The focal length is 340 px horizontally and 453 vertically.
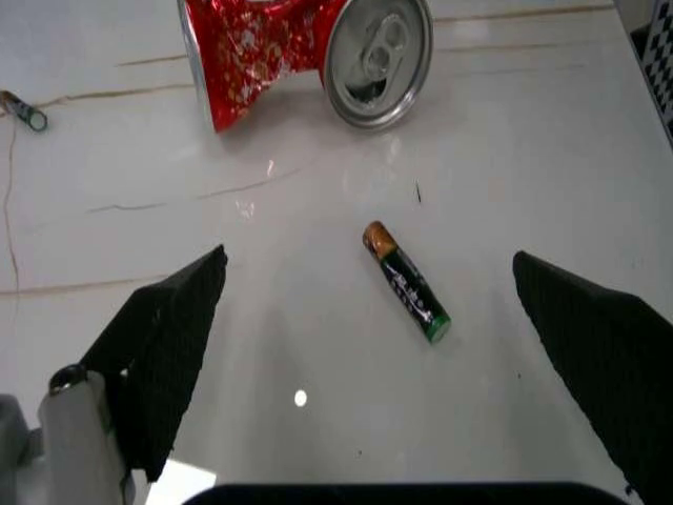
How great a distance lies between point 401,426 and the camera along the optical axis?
0.117 meters

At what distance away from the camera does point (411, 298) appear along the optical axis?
13.1 centimetres

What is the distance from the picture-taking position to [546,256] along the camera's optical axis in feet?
0.462

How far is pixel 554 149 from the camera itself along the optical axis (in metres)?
0.168

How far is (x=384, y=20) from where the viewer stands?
0.161 m

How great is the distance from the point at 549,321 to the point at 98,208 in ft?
0.697

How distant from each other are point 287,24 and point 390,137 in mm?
68

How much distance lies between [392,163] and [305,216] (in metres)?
0.050

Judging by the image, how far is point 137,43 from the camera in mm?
269

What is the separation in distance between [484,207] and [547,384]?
6.3cm

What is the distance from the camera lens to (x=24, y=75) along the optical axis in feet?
0.869

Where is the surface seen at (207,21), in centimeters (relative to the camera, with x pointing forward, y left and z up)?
(15.8, 5.8, 8.1)

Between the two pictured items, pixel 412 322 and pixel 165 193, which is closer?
pixel 412 322

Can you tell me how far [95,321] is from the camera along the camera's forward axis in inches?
5.94

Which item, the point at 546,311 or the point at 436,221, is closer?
the point at 546,311

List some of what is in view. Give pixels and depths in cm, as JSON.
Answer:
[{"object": "small battery", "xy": [408, 281], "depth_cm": 13.3}, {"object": "crushed red-silver can", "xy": [304, 47], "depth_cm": 17.7}]

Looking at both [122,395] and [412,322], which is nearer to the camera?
[122,395]

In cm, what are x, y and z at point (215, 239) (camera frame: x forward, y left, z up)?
(16.6, 5.6, 0.6)
